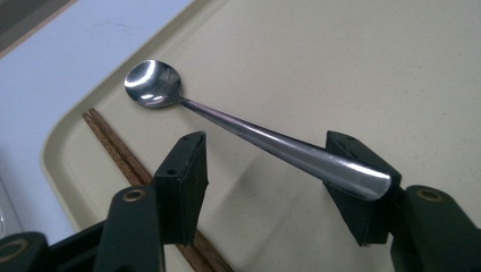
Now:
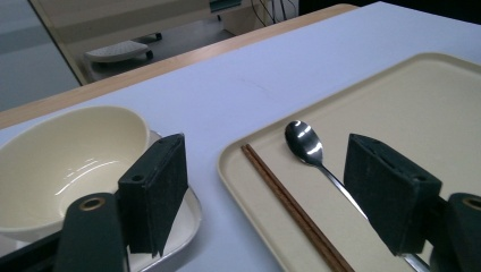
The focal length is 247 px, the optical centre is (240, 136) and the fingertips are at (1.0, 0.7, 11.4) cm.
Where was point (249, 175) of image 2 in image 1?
[93, 150]
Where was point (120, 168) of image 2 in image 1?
out of view
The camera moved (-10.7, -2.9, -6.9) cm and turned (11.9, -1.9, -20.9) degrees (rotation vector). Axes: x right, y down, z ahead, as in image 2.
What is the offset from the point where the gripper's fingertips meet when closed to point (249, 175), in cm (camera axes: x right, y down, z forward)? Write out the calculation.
In image 1: (93, 150)
Lens distortion: small
Without the rotation = (93, 150) rotated by (-11.9, 1.9, 20.9) degrees = (98, 148)
Parallax in x = 98 - 249 = -151 px
Pixels from centre = 98 - 240 = -142 px
Depth = (focal length · move right - pixels from centre · move ahead) / parallax = (247 · (-10.7) - (-142) · (-6.9)) / (-151) = (-2642.9 - 979.8) / (-151) = -3622.7 / (-151) = 24.0 cm
Right of the camera = (x - centre x) · depth / focal length = (249 - 240) · 24.0 / 247 = 0.9 cm
Down from the camera = (y - centre y) · depth / focal length = (175 - 136) · 24.0 / 247 = 3.8 cm
From the fingertips = (right, down, depth) - fingertips = (0.9, 3.8, 24.0) - (1.0, 0.7, 11.4) = (-0.1, 3.1, 12.6) cm
Between the fingers? no
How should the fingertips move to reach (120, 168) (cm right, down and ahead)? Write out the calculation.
In image 1: out of view, so can't triangulate
Estimated depth ≈ 23.8 cm
Right of the camera = (x - centre x) · depth / focal length = (120 - 240) · 23.8 / 247 = -11.6 cm
Down from the camera = (y - centre y) · depth / focal length = (168 - 136) · 23.8 / 247 = 3.1 cm
From the fingertips = (right, down, depth) - fingertips = (-11.6, 3.1, 23.8) - (1.0, 0.7, 11.4) = (-12.6, 2.4, 12.4) cm
Between the fingers? no
